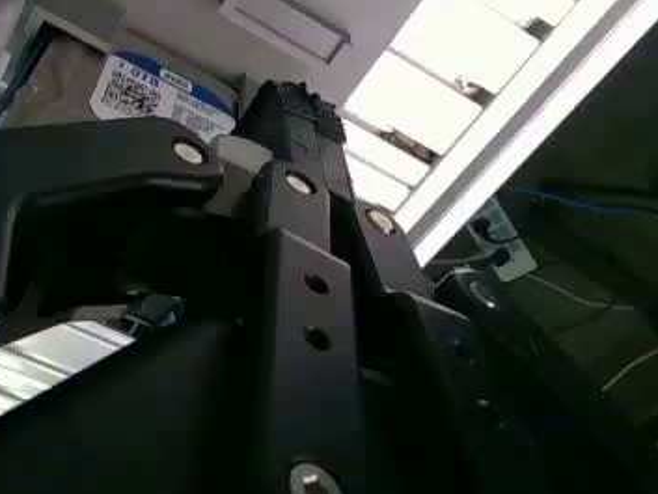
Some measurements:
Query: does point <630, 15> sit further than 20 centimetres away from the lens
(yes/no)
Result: yes
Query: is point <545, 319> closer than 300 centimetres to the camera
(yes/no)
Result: yes
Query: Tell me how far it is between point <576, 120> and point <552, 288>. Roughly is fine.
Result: 37 centimetres
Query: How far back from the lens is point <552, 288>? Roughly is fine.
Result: 152 centimetres
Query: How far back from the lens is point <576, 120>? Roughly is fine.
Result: 130 centimetres
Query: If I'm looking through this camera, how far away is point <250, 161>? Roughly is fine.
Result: 13 centimetres
